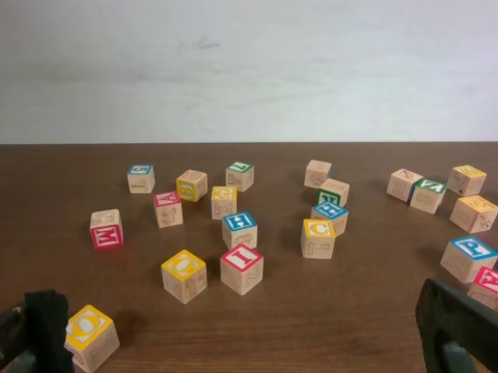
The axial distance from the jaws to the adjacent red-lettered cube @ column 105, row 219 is 250 millimeters.
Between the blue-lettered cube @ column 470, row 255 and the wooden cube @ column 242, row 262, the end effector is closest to the wooden cube.
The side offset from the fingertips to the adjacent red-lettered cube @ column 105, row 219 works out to 141 millimeters left.
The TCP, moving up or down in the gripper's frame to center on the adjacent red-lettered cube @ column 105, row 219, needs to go 125 millimeters down.
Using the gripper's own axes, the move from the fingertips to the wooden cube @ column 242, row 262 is 10 millimeters right, 127 millimeters down and 178 millimeters forward.
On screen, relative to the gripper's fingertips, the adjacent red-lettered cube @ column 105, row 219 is higher.
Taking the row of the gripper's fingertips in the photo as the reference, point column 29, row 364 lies below it.
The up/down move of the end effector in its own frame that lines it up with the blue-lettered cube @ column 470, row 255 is 127 millimeters down.
